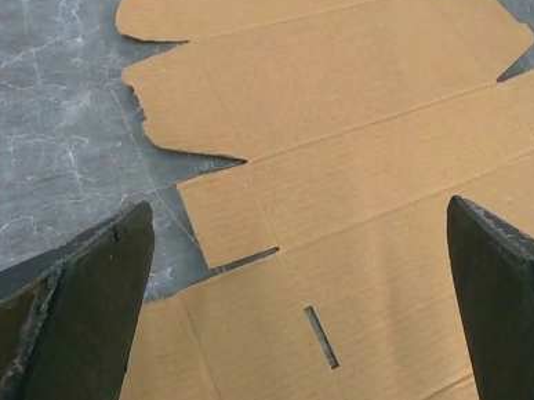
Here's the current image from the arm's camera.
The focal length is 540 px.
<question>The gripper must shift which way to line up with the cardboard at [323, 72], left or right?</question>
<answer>right</answer>
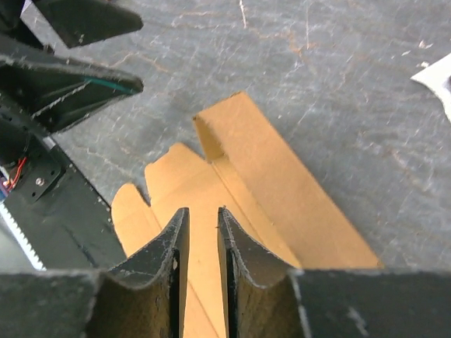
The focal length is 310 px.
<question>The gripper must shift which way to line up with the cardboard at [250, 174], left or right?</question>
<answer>right</answer>
